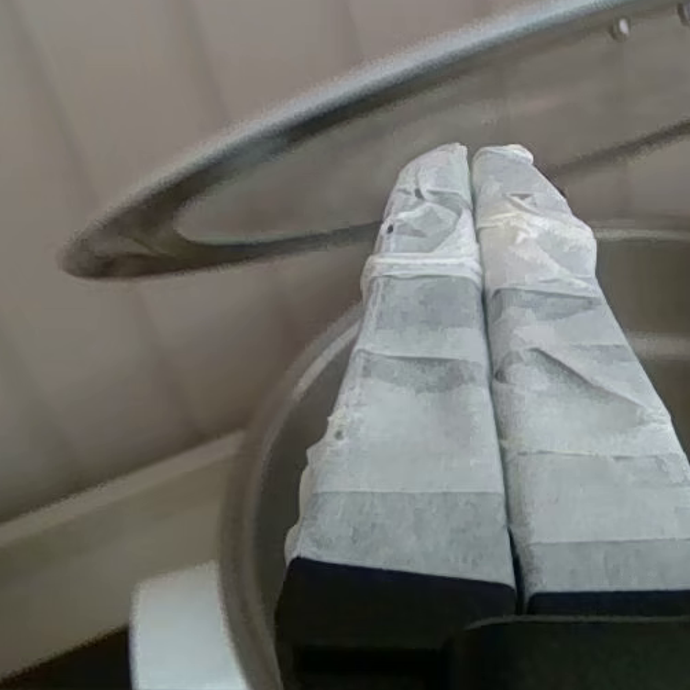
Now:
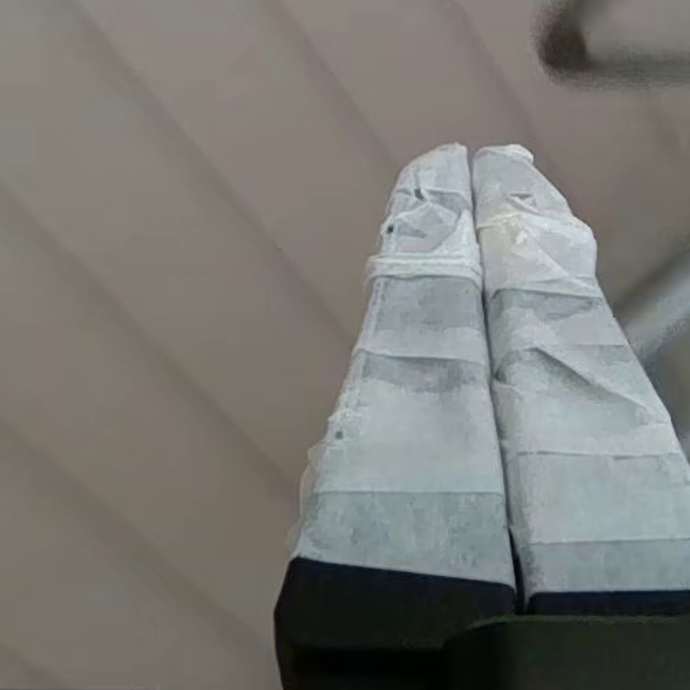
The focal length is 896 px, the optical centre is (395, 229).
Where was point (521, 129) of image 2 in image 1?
[476, 1]
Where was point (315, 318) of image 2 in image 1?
[199, 91]
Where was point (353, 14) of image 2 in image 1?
out of view
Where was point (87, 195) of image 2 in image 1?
out of view
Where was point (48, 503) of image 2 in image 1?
out of view
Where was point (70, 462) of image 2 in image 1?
out of view
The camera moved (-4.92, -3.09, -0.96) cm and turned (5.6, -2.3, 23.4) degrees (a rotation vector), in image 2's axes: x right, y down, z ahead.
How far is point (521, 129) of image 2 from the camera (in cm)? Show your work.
In image 1: (476, 1)
Lens distortion: small
Without the rotation = (476, 1) rotated by (-5.6, 2.3, -23.4) degrees = (431, 69)
Disparity in x = 431 - 521 = -90 px
Pixels from centre = 431 - 395 = 36 px
Depth = (focal length · move right - pixels from centre · move ahead) / disparity = (896 · (-4.92) - 36 · (-0.96)) / (-90) = (-4408.32 - (-34.56)) / (-90) = -4373.76 / (-90) = 48.6 cm
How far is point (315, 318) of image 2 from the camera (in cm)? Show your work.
In image 1: (199, 91)
Lens distortion: small
Without the rotation = (199, 91) rotated by (-5.6, 2.3, -23.4) degrees = (216, 258)
Disparity in x = 216 - 315 = -99 px
Pixels from centre = 216 - 395 = -179 px
Depth = (focal length · move right - pixels from centre · move ahead) / disparity = (896 · (-4.92) - (-179) · (-0.96)) / (-99) = (-4408.32 - 171.84) / (-99) = -4580.16 / (-99) = 46.3 cm
